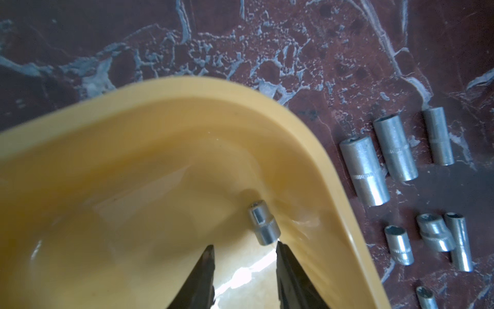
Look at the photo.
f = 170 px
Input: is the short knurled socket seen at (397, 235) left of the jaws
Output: nope
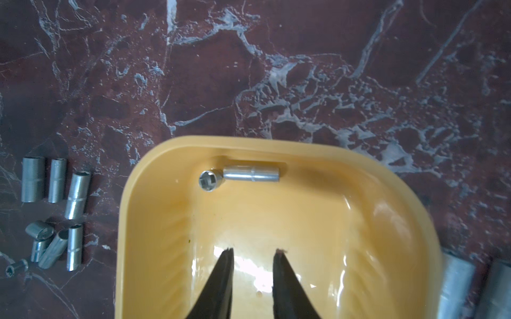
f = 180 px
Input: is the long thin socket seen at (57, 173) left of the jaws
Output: yep
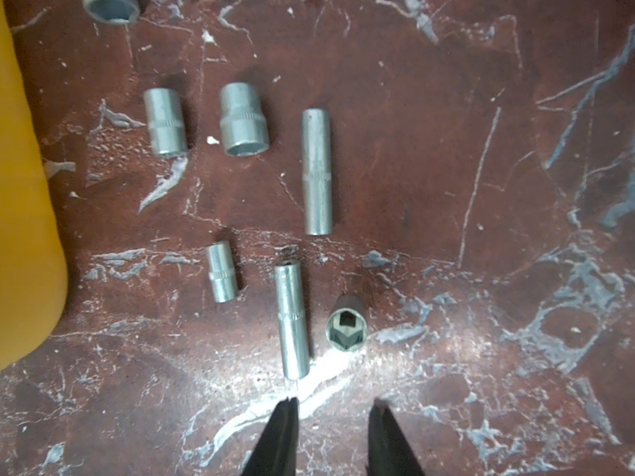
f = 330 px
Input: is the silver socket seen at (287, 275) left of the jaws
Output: yep
